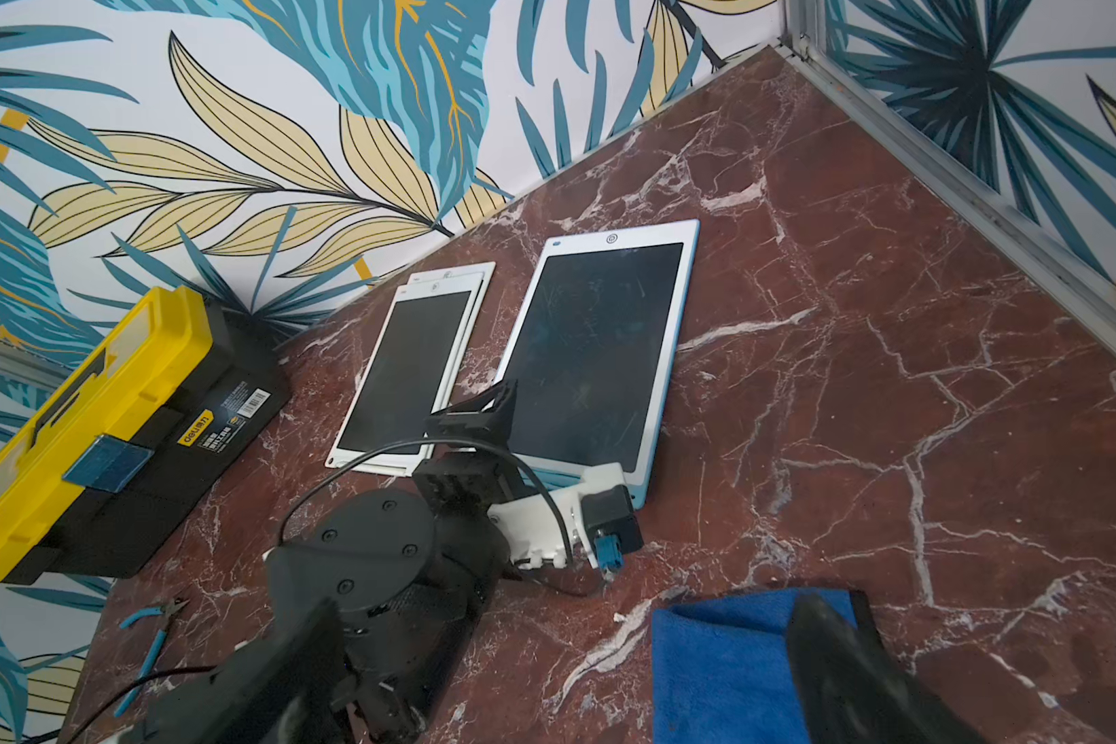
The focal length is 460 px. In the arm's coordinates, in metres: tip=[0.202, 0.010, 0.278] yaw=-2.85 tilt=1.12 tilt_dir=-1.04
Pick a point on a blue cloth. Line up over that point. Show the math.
Blue cloth: at (728, 713)
Going straight down, the gripper lands at: (747, 673)
Gap right in the image ≈ -0.016 m
Gap up in the image ≈ -0.019 m
Image right, in the arm's axes = (cos(yaw), sin(yaw)) = (cos(-2.85), sin(-2.85)) = (-0.958, -0.287)
Image up, in the arm's axes = (-sin(yaw), cos(yaw)) = (0.287, -0.958)
Move = gap right * image right + gap up * image up = -0.016 * (-0.958, -0.287) + (-0.019) * (0.287, -0.958) = (0.010, 0.023) m
New position = tip + move = (0.202, 0.010) + (0.010, 0.023) = (0.212, 0.033) m
Distance to move = sqrt(0.010^2 + 0.023^2) = 0.025 m
Already lined up (within 0.02 m)? 0.025 >= 0.02, so no
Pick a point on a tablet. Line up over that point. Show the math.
Tablet: at (592, 342)
Going straight down, the gripper lands at: (747, 673)
Gap right in the image ≈ -0.093 m
Gap up in the image ≈ 0.267 m
Image right, in the arm's axes = (cos(yaw), sin(yaw)) = (cos(-2.85), sin(-2.85)) = (-0.958, -0.287)
Image up, in the arm's axes = (-sin(yaw), cos(yaw)) = (0.287, -0.958)
Move = gap right * image right + gap up * image up = -0.093 * (-0.958, -0.287) + 0.267 * (0.287, -0.958) = (0.166, -0.229) m
New position = tip + move = (0.202, 0.010) + (0.166, -0.229) = (0.368, -0.219) m
Distance to move = sqrt(0.166^2 + (-0.229)^2) = 0.283 m
Already lined up (within 0.02 m)? 0.283 >= 0.02, so no
